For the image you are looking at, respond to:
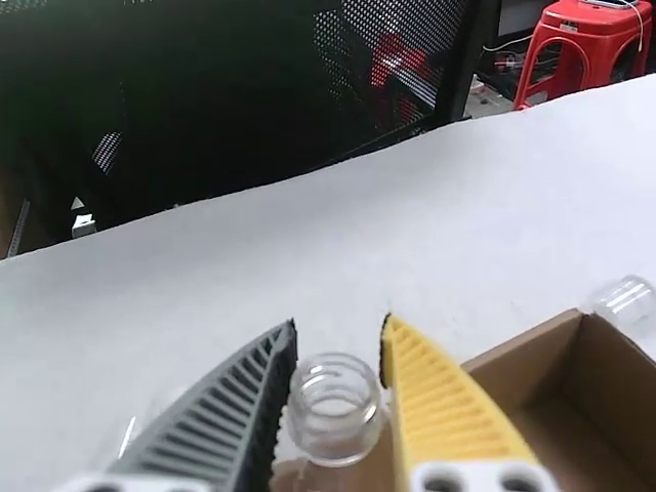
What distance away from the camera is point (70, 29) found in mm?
321

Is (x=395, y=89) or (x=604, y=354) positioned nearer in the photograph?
(x=604, y=354)

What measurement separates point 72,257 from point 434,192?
10.22 inches

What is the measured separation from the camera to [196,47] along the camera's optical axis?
35.1cm

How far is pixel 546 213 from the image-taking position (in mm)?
307

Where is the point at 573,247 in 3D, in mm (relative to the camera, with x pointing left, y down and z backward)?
(-148, 0, -281)

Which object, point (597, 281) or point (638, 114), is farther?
point (638, 114)

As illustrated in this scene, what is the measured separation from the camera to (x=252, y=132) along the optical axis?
0.43 meters

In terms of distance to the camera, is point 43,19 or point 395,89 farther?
point 395,89

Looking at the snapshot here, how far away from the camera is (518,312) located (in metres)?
0.25

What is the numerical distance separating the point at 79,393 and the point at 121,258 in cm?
10.2

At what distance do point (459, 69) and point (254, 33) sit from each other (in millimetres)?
215

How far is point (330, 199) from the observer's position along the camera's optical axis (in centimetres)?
34.4

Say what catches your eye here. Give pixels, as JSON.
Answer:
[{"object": "clear plastic bottle", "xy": [333, 416]}]

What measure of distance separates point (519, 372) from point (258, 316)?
144 millimetres

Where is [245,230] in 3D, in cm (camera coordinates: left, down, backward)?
(5.9, -1.2, -32.6)

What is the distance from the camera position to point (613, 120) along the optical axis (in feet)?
1.27

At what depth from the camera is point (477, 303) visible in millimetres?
257
